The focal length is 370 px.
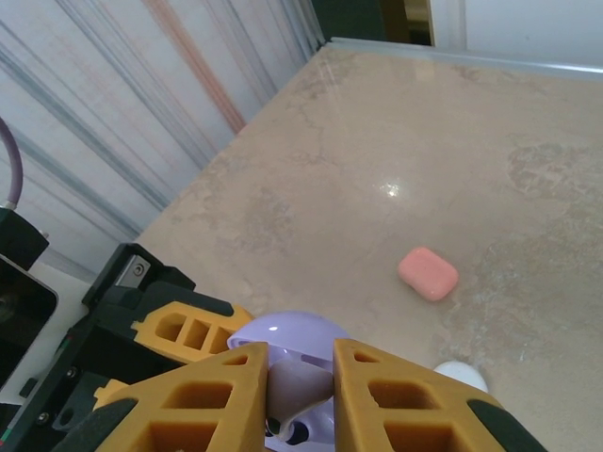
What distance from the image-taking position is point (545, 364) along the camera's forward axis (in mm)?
324

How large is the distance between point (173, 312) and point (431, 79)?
57.8cm

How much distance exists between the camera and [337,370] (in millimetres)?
81

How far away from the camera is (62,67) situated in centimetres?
54.0

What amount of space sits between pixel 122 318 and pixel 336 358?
0.334 ft

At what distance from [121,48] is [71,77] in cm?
8.9

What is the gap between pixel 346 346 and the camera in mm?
86

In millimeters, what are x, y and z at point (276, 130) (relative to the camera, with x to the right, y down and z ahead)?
(-41, -168, 670)

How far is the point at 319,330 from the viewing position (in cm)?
11.5

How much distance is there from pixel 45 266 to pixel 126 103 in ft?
1.806

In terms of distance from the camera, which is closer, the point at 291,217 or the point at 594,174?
the point at 594,174

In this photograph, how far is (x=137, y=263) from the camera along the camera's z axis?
0.585 ft

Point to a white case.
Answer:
(462, 376)

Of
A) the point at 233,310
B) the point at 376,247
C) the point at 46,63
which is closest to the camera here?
the point at 233,310

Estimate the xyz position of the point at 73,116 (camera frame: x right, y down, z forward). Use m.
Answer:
(-0.352, -0.167, 0.572)

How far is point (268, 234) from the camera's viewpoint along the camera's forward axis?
0.535 meters

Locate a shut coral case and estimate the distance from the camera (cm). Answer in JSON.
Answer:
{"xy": [428, 273], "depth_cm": 39.1}

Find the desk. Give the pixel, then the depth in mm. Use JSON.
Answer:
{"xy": [528, 142], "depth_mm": 456}

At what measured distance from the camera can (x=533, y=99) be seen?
1.607 ft

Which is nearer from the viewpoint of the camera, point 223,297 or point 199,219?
point 223,297
